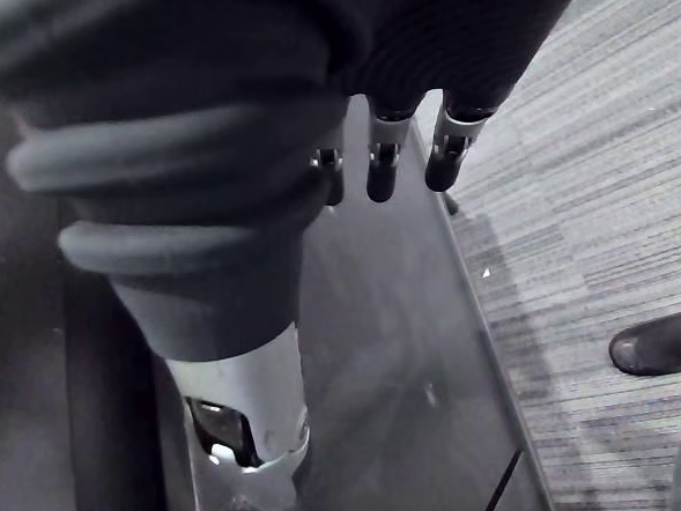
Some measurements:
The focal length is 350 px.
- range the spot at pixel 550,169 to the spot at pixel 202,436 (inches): 27
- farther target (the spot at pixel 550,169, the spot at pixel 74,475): spot at pixel 550,169
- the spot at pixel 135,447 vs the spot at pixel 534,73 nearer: spot at pixel 135,447
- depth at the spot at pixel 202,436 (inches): 3
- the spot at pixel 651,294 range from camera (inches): 20
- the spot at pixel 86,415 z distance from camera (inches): 3
